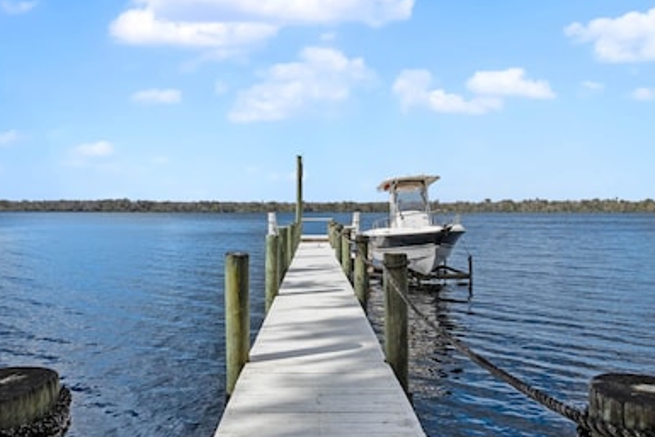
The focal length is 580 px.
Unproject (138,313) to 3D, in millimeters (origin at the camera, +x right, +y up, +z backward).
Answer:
(-5636, -2863, -17091)

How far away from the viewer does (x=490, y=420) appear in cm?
844

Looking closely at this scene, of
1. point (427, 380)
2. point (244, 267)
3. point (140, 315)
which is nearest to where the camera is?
point (244, 267)

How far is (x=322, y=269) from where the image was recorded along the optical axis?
1671 centimetres

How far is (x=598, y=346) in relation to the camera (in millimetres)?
13222

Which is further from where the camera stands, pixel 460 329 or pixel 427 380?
pixel 460 329

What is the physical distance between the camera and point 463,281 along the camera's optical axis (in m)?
24.4

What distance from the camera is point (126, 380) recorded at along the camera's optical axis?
34.7 feet

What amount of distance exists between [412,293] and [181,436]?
1464cm

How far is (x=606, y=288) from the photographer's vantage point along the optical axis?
22.2m

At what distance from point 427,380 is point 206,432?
4237 millimetres

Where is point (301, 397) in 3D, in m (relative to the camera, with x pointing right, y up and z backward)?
(-0.27, -1.84, -5.94)

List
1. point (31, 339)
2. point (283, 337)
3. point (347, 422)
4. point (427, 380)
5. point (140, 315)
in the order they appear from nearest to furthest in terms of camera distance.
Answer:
point (347, 422), point (283, 337), point (427, 380), point (31, 339), point (140, 315)

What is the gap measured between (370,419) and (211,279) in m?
20.6

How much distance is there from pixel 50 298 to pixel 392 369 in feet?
55.2

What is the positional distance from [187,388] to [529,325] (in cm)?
933

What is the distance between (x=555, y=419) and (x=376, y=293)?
13469 mm

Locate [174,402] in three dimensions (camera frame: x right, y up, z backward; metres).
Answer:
(-2.50, -3.01, -9.37)

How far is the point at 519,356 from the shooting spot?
12.3 metres

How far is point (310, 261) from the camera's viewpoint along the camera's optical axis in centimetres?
1902

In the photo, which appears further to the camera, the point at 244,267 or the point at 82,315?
the point at 82,315

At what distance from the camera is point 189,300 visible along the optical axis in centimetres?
1966

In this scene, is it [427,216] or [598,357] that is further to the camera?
[427,216]
